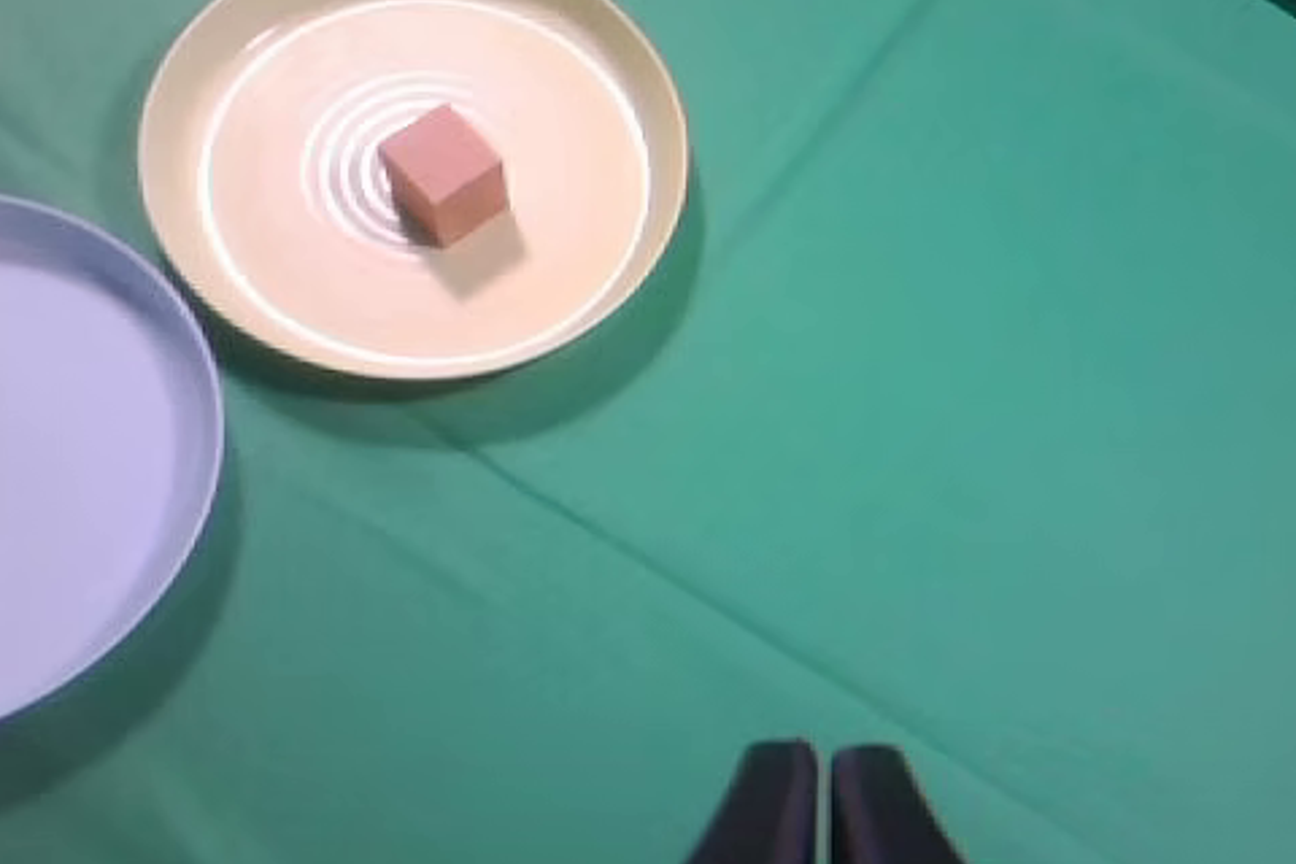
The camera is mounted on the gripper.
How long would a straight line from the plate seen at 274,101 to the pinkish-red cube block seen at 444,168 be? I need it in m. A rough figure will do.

0.08 m.

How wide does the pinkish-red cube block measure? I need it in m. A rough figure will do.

0.04 m.

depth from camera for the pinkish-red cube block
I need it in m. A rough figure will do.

0.46 m.

